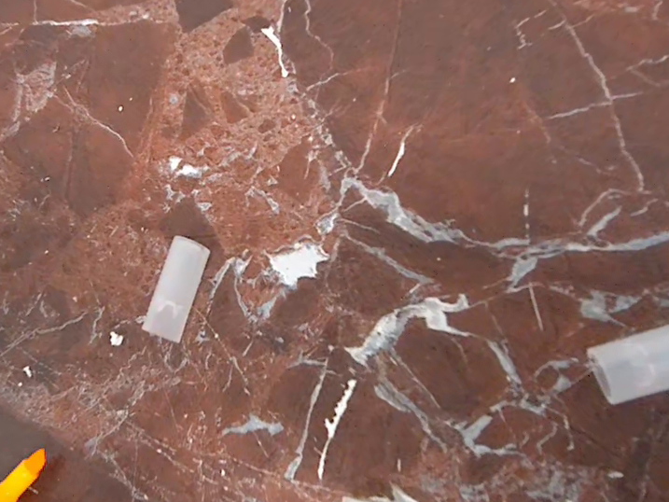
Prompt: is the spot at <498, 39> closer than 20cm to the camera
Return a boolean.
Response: false

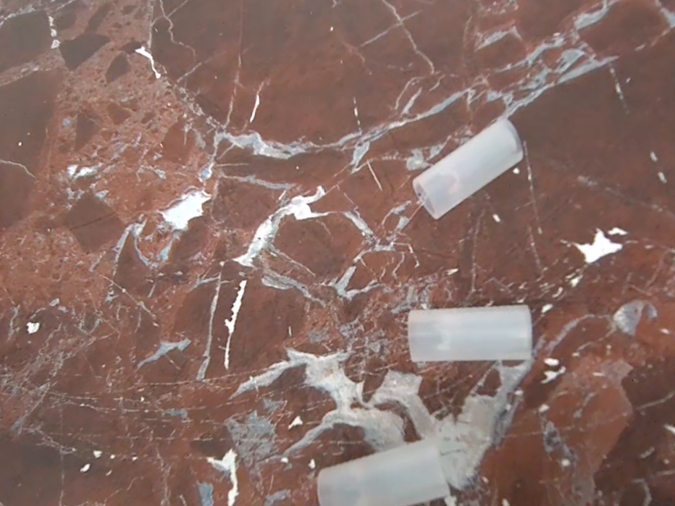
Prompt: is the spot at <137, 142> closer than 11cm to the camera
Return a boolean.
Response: false

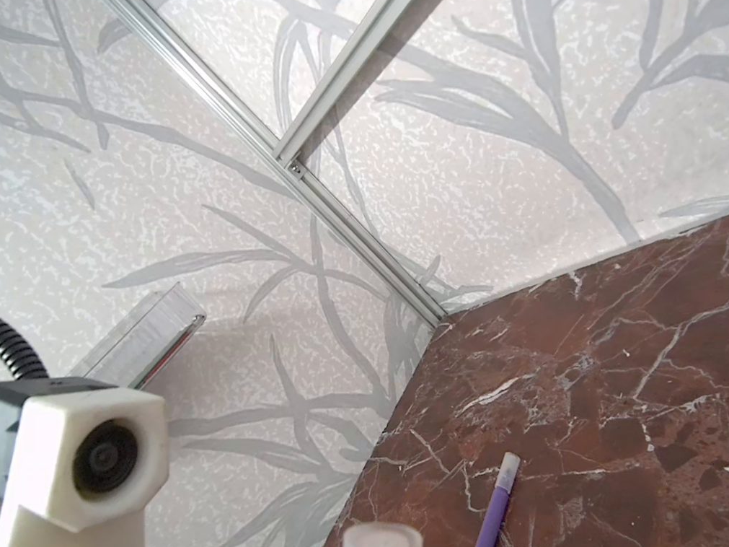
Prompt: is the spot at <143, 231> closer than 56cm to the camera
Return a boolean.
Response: false

